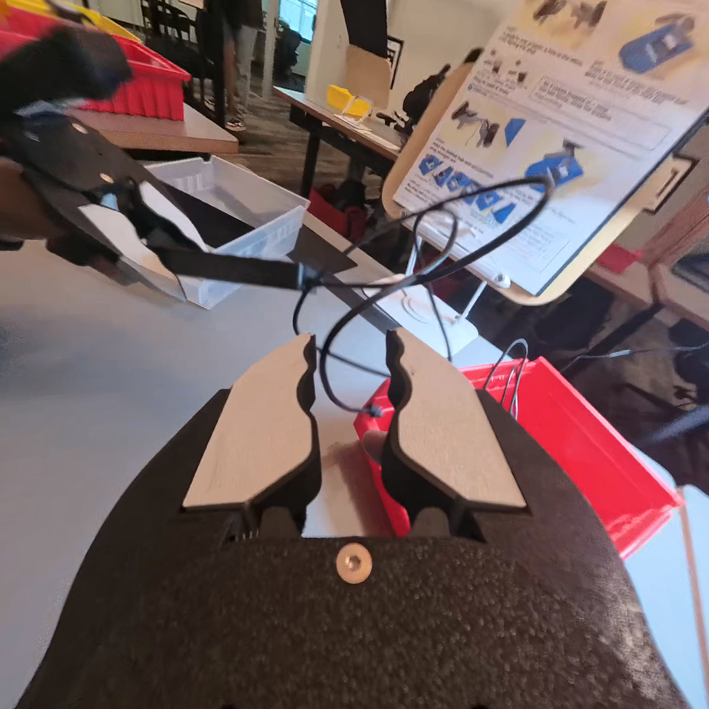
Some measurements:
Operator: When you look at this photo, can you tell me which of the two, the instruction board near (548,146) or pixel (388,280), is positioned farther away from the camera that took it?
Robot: Pixel (388,280), by depth.
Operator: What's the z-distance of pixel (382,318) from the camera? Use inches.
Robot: That's 22.0 in.
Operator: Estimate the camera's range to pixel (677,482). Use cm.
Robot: About 160.4 cm.
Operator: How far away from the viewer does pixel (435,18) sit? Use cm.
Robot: About 357.5 cm.
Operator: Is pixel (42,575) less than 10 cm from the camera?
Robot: Nope.
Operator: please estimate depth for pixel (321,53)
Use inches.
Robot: I'd say 160.5 in.
